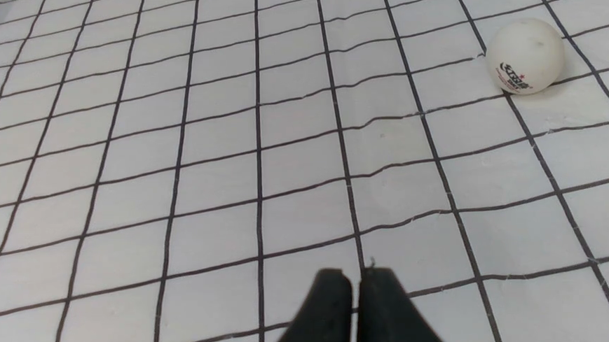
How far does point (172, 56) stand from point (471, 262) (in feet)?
0.880

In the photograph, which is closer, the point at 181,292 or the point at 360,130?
the point at 181,292

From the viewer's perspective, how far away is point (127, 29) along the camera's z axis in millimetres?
485

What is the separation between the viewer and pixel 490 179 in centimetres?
29.8

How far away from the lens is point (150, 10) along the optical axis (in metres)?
0.499

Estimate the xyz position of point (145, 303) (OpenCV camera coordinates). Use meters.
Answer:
(-0.071, 0.060, 0.292)

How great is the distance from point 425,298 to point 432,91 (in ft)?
0.450

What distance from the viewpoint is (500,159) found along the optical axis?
306 millimetres

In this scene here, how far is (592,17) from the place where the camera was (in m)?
0.368

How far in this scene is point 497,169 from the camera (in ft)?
0.989

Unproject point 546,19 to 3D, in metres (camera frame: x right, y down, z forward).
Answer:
(0.148, -0.093, 0.378)

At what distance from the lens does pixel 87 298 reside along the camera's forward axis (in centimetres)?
30.1

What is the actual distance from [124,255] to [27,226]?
6.7 cm

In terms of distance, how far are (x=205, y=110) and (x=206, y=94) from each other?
0.017 metres

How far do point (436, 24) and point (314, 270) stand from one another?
0.198 metres

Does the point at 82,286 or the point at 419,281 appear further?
the point at 82,286

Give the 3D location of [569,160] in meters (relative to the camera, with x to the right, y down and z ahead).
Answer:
(0.126, -0.005, 0.295)

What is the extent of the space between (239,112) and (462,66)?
5.30 inches

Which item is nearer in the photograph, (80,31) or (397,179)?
(397,179)

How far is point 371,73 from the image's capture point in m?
0.379

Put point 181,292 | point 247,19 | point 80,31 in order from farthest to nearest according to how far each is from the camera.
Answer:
point 80,31
point 247,19
point 181,292

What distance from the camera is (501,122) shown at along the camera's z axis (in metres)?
0.324

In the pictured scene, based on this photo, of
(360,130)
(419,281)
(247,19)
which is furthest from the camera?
(247,19)
